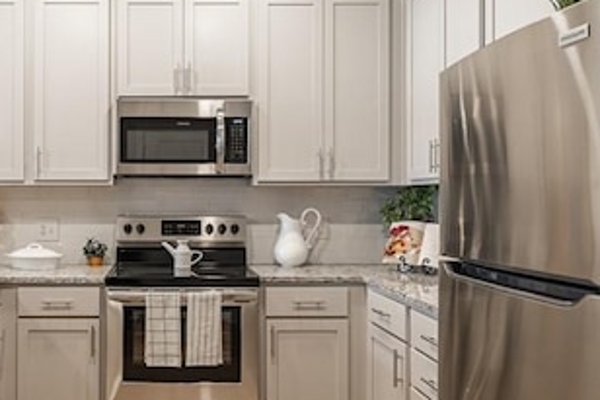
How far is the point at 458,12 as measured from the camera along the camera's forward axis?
3036mm

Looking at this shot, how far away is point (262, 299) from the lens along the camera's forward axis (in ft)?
10.9

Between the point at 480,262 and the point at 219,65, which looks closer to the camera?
the point at 480,262

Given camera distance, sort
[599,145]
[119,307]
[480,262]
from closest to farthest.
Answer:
[599,145]
[480,262]
[119,307]

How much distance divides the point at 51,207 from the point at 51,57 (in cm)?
86

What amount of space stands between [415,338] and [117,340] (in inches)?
54.0

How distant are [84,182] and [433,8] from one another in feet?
6.40

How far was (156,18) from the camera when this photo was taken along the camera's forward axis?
3534 millimetres

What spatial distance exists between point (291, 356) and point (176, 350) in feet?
1.91

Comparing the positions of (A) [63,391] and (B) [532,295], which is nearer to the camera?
(B) [532,295]

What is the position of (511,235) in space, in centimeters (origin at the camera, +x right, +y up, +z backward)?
(45, -8, -156)

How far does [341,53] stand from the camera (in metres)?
3.72

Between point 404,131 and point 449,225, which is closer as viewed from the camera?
point 449,225

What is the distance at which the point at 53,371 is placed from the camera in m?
3.14

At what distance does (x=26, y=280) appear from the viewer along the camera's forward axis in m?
3.11

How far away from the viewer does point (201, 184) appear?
3.84 metres

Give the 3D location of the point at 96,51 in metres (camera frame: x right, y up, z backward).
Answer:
(-1.09, 0.80, -3.48)

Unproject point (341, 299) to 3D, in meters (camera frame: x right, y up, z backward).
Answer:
(0.19, -0.49, -3.40)

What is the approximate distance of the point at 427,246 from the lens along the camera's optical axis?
3507 mm

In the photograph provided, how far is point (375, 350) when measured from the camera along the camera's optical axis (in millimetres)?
3259

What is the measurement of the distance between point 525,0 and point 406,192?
1.61m

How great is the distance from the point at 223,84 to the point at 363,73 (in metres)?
0.76

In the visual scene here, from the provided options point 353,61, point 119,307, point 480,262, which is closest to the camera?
point 480,262
